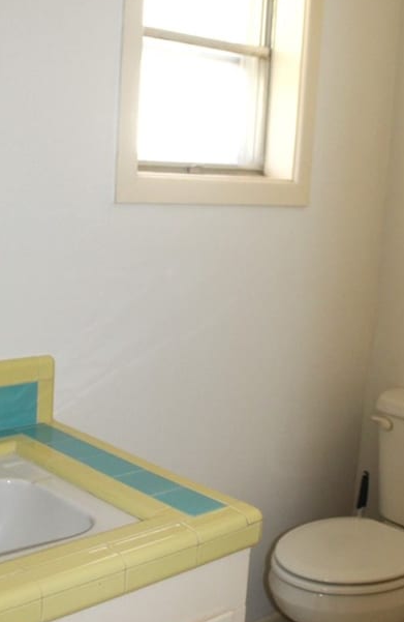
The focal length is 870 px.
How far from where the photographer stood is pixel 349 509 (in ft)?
9.71

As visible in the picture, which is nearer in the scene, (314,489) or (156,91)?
(156,91)

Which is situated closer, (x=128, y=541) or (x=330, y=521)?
(x=128, y=541)

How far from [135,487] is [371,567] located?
930 mm

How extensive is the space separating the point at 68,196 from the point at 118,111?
0.23 m

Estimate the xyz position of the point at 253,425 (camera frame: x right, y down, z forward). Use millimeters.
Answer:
(150, 334, 2532)

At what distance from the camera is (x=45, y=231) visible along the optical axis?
1.90 meters

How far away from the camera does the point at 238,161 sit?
8.21 feet

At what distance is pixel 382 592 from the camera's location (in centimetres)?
220

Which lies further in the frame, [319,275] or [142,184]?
[319,275]

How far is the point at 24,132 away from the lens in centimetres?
182

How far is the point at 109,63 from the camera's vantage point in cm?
195

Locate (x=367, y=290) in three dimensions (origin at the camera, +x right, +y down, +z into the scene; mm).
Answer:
(531, -66, 2825)

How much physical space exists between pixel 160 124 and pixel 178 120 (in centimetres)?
6

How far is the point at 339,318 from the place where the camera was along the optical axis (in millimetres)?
2747

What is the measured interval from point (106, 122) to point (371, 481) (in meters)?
1.58

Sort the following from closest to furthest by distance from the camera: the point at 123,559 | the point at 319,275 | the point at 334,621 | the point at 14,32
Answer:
the point at 123,559 → the point at 14,32 → the point at 334,621 → the point at 319,275

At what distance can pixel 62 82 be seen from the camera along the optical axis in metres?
1.87

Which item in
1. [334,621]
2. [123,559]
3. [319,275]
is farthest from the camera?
[319,275]

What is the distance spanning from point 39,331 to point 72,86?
1.77ft

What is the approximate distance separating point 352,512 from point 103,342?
52.1 inches

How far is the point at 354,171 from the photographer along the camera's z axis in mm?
2695

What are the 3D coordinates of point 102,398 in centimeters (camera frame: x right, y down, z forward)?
(-24, 21, 210)
